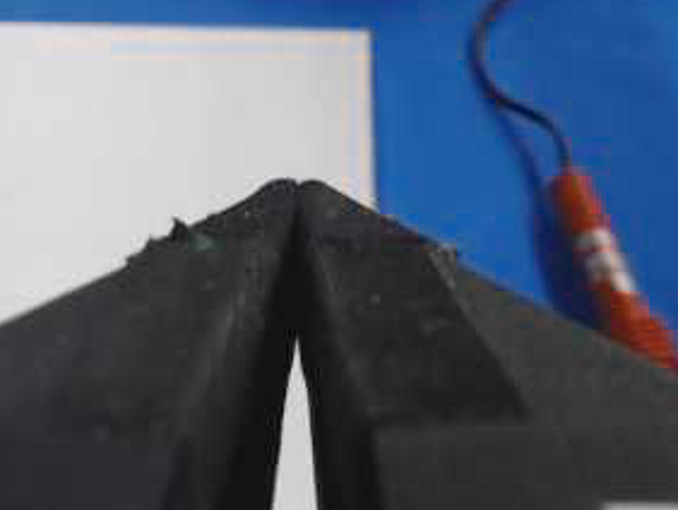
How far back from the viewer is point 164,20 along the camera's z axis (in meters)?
0.678

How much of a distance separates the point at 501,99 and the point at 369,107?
0.054 metres

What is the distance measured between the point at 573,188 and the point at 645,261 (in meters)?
0.036

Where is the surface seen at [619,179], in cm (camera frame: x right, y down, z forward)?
(10.7, -2.9, 58.9)

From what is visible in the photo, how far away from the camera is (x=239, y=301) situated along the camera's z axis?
0.109 m

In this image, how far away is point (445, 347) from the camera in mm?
98

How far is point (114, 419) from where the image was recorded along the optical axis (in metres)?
0.079

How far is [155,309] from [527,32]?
23.26 inches

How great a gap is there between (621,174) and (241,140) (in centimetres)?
14.8

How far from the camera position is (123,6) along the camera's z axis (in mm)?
686

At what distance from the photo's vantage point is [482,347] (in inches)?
3.85

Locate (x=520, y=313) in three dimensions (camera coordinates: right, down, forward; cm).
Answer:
(1.2, 0.4, 10.6)

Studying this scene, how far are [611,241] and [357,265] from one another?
0.418m

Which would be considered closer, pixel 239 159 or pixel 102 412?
pixel 102 412

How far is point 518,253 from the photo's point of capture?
551 millimetres

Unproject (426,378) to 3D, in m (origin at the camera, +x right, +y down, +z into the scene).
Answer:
(0.005, 0.007, 0.091)

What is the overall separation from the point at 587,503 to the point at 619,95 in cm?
57.8

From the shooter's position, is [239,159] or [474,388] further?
[239,159]

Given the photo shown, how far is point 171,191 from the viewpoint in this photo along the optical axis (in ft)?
1.886

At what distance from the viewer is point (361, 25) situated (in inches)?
26.72
